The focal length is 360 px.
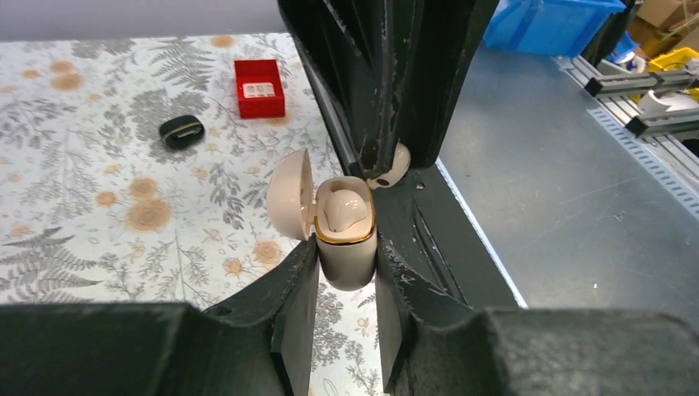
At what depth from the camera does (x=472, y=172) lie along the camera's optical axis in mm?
499

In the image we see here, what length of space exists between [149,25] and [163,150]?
30.6 centimetres

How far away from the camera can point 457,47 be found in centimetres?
11.8

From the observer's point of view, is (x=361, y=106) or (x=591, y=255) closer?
(x=361, y=106)

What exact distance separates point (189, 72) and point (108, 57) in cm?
12.8

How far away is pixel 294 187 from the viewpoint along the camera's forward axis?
118mm

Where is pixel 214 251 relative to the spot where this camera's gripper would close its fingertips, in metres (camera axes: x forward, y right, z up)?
(0.230, -0.144, -0.034)

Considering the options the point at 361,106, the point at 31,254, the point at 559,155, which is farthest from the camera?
the point at 559,155

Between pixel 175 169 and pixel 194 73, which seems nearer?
pixel 175 169

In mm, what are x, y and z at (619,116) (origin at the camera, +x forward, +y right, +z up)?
(633, 485, 154)

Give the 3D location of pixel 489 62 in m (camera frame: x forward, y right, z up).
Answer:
(0.682, 0.267, 0.270)

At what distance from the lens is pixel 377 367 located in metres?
0.331

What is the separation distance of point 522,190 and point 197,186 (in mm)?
427

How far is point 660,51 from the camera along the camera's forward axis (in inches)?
99.22

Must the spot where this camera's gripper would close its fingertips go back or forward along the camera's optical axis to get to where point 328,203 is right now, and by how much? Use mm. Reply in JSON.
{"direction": "back", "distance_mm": 21}

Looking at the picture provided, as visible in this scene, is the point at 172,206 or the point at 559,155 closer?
the point at 172,206

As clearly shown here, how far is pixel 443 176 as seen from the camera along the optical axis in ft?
1.605

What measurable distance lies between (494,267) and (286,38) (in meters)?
0.526

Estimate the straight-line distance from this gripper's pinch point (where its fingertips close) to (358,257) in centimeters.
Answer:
2.6

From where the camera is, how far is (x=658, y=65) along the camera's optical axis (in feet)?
6.826

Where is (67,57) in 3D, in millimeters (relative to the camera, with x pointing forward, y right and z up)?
(535, -434, 220)

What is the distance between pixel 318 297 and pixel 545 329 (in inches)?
13.67

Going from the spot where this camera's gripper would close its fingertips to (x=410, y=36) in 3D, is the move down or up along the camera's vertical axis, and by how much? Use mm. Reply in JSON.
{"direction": "up", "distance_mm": 69}

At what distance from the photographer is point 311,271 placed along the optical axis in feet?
0.370

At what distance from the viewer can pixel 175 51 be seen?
0.578m

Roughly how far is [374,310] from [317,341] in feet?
0.216

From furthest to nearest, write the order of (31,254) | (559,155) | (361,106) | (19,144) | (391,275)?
(559,155)
(19,144)
(31,254)
(361,106)
(391,275)
